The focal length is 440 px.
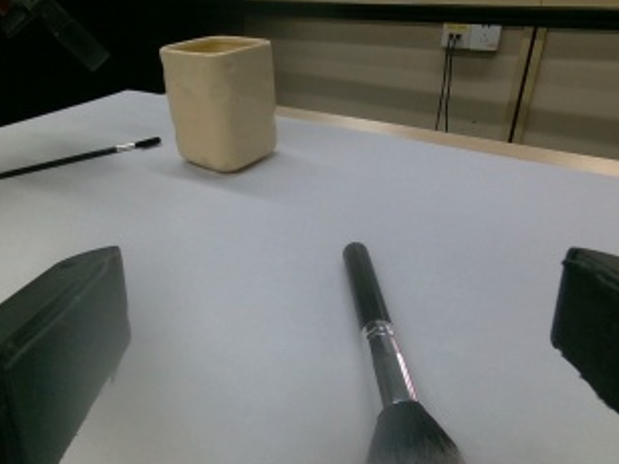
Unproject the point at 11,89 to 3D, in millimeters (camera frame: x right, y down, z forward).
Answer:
(-636, -304, 912)

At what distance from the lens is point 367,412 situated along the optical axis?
0.19 meters

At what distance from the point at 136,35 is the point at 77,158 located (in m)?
0.85

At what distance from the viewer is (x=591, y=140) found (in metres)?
1.37

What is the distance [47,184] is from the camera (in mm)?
405

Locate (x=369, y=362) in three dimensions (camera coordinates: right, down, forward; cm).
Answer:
(2.9, 6.2, 20.8)

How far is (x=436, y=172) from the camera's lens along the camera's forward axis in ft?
1.33

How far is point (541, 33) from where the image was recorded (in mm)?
1303

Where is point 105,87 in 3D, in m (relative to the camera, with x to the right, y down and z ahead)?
(-0.524, -0.371, 1.109)

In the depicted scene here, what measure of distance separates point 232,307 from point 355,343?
7.5 cm

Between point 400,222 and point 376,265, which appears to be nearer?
point 376,265

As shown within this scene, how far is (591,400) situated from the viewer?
7.75 inches

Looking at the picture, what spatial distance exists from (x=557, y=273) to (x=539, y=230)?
50 millimetres

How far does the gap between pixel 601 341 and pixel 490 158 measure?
0.38 metres

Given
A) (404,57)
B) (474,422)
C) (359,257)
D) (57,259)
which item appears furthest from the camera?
(404,57)

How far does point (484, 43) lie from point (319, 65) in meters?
0.60

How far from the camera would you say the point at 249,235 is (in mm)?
321

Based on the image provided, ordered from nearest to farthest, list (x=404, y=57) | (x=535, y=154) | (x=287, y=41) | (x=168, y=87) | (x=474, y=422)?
(x=474, y=422) → (x=168, y=87) → (x=535, y=154) → (x=404, y=57) → (x=287, y=41)

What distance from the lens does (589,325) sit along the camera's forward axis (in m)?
0.09

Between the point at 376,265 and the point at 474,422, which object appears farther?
the point at 376,265

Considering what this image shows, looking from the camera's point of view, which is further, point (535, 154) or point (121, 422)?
point (535, 154)

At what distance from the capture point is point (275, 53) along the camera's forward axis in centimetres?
174.8

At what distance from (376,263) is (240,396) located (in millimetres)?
127
